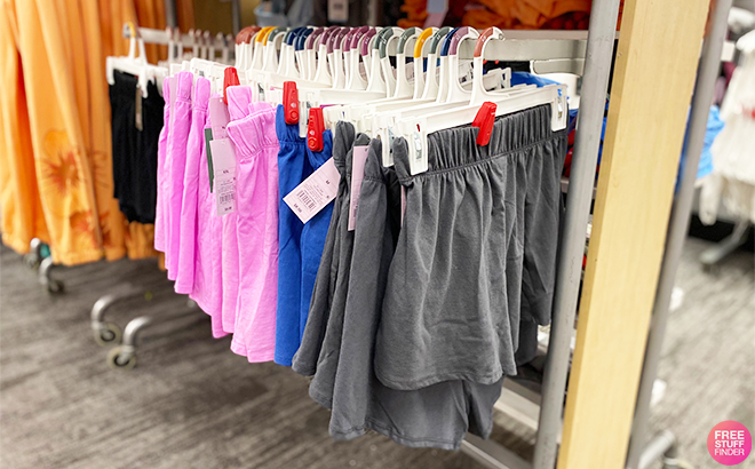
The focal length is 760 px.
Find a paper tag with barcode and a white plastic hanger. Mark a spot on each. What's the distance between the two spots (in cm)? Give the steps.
Paper tag with barcode: pixel (357, 182), depth ≈ 111.3 cm
White plastic hanger: pixel (474, 105), depth ≈ 118.7 cm
Difference in the image plane ≈ 21.9 cm
Depth difference = 118.7 - 111.3 = 7.4 cm
Distance = √(difference in the image plane² + depth difference²) = √(21.9² + 7.4²) = 23.1 cm
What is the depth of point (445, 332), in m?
1.18
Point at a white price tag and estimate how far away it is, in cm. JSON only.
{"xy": [223, 175], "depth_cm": 130.0}
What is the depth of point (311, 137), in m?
1.20
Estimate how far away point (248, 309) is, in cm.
134.3
